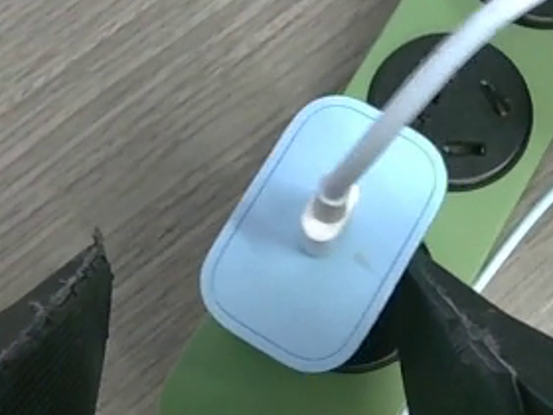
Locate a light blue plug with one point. x=324, y=226
